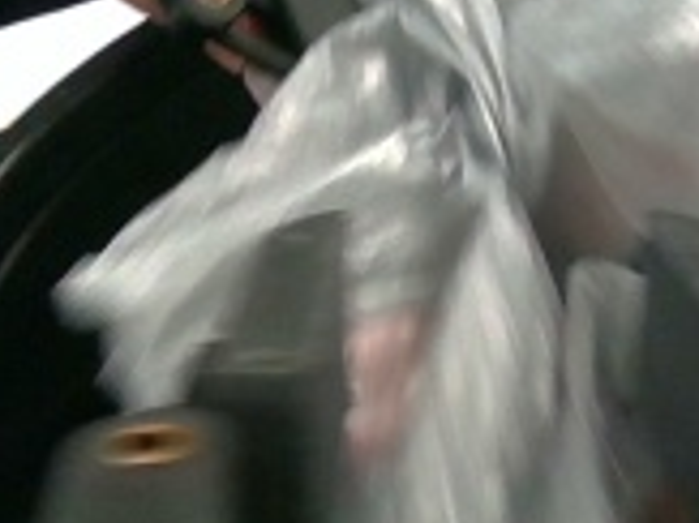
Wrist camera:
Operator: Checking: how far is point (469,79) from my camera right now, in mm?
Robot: Maybe 138 mm.
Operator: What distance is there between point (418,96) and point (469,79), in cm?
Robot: Roughly 0.8 cm.
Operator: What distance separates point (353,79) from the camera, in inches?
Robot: Roughly 5.6 in from the viewpoint.
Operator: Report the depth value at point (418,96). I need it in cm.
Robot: 13.9 cm, roughly.
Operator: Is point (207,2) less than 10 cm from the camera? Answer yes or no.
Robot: No
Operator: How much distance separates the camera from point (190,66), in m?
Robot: I'd estimate 0.213 m.
